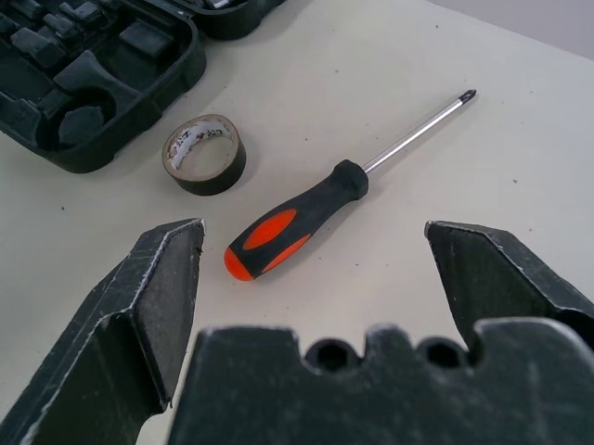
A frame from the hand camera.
<question>Looking at this photo, what's the depth of the spot at pixel (251, 368)? Tell me briefly.</question>
<answer>Around 0.047 metres.</answer>
<question>please estimate depth for the spot at pixel (45, 133)
Tell me briefly.</question>
<answer>It's roughly 0.248 metres from the lens.</answer>
<question>Please report the distance between the lens and the spot at pixel (428, 157). Tell me briefly.</question>
<answer>It's 0.227 metres away.</answer>
<question>camera distance: the spot at pixel (177, 352) less than the spot at pixel (20, 26)?</question>
<answer>yes</answer>
<question>More than 0.6 metres between the camera and the spot at pixel (458, 44)?</question>
<answer>no</answer>
<question>Given 0.2 metres, is the spot at pixel (46, 168) nearer the camera than that?</question>
<answer>no</answer>
